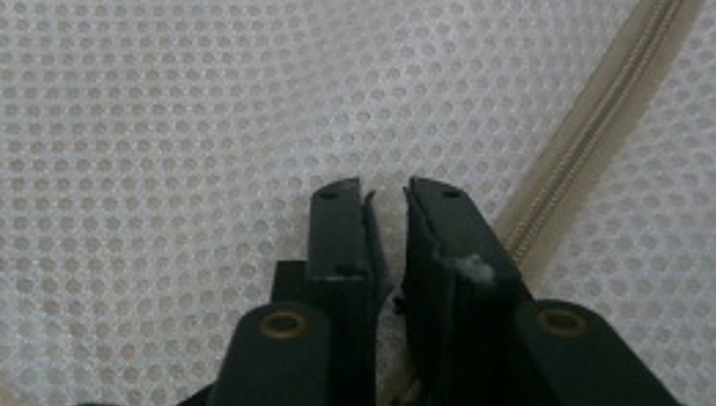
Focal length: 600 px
Prompt: At what distance from the camera does pixel x=242, y=196 appear in inches? A rough figure will do.
Response: 4

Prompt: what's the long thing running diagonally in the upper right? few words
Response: A beige zipper

Prompt: between pixel x=561, y=368 and pixel x=149, y=116 which is further from camera
Response: pixel x=149, y=116

Prompt: Out of pixel x=127, y=4 and pixel x=201, y=198, which is closer in?
Response: pixel x=201, y=198

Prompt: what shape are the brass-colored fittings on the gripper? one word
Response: Round

Prompt: depth of the beige zipper seen at x=635, y=64
I need it in inches. A rough figure will do.
Response: 5

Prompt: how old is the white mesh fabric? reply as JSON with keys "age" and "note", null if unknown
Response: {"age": null, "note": "can't tell the fabric's age from a photo"}

